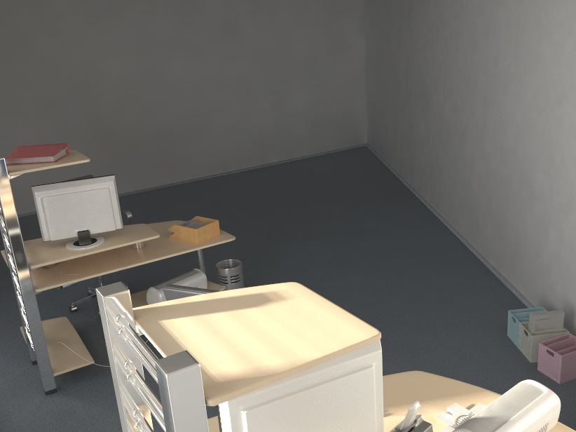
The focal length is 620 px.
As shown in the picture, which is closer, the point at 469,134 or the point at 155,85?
the point at 469,134

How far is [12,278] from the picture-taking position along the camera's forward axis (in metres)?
4.20

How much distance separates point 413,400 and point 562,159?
231cm

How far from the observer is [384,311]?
480 centimetres

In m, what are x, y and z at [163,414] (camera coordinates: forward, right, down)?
(1.33, -0.27, 0.43)

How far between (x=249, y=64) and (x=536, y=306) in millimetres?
5989

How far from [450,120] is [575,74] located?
243cm

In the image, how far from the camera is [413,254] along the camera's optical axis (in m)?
5.87

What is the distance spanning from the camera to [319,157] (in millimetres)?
10084

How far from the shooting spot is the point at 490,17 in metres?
5.01

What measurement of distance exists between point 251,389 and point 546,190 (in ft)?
11.6

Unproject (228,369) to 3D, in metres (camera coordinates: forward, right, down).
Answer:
(1.40, -0.13, 0.35)

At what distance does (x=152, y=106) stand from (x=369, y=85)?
356cm

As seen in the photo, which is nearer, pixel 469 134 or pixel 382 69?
pixel 469 134

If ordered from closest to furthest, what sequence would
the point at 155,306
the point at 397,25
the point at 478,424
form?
the point at 155,306 < the point at 478,424 < the point at 397,25

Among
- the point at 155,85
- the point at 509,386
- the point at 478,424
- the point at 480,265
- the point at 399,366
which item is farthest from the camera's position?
the point at 155,85

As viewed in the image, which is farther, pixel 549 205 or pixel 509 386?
pixel 549 205

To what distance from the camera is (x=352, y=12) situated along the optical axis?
997 centimetres

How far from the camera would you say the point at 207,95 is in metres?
9.02

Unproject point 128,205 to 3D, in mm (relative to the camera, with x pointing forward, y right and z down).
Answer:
(8173, -2092, -132)

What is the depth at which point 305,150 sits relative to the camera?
10112 mm

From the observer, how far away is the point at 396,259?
5769mm

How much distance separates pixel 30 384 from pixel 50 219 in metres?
1.14
